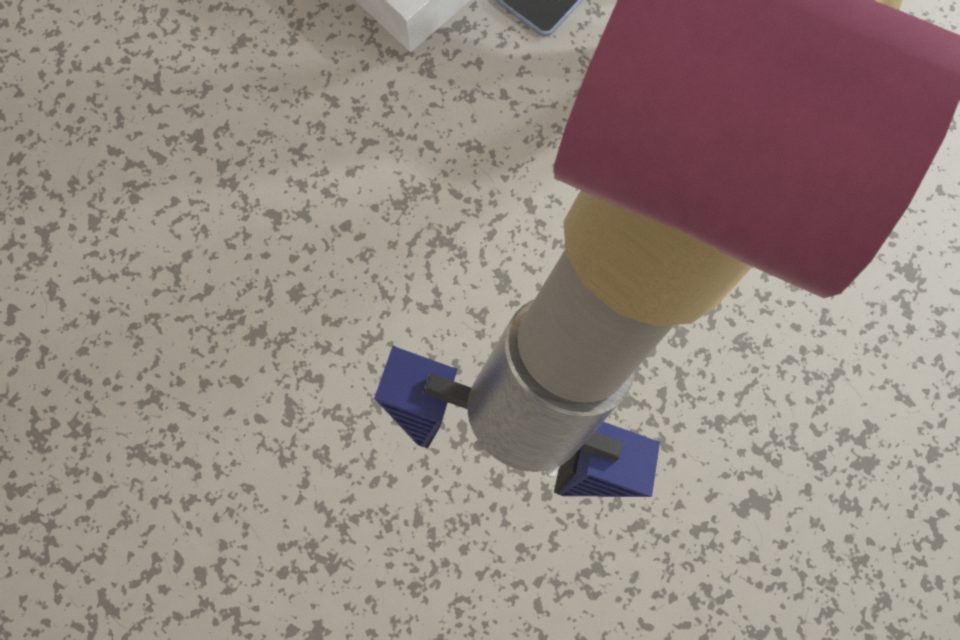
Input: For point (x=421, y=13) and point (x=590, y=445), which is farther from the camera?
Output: point (x=421, y=13)
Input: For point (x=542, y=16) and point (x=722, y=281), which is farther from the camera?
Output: point (x=542, y=16)
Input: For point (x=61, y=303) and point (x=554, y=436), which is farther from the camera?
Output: point (x=61, y=303)
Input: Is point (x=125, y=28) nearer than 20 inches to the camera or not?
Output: no
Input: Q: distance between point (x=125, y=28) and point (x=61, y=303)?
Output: 11.1 inches
